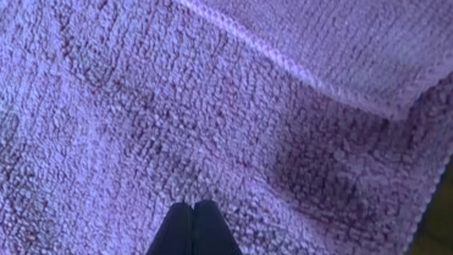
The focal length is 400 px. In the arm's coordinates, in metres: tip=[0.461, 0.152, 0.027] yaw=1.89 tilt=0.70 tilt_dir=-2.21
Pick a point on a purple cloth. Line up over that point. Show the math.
Purple cloth: pixel (133, 39)
Going straight down, the gripper lands at: (235, 209)
Error right in the image ≈ -0.040 m
Error up in the image ≈ 0.060 m
Image right, in the arm's axes = (cos(yaw), sin(yaw)) = (cos(1.89), sin(1.89)) = (-0.314, 0.949)
Image up, in the arm's axes = (-sin(yaw), cos(yaw)) = (-0.949, -0.314)
Move = error right * image right + error up * image up = -0.040 * (-0.314, 0.949) + 0.060 * (-0.949, -0.314) = (-0.044, -0.057) m
Target = tip + move = (0.461, 0.152) + (-0.044, -0.057) = (0.417, 0.095) m
Distance to move = sqrt((-0.044)^2 + (-0.057)^2) = 0.072 m
Lined up already (within 0.02 m)? 0.072 >= 0.02, so no
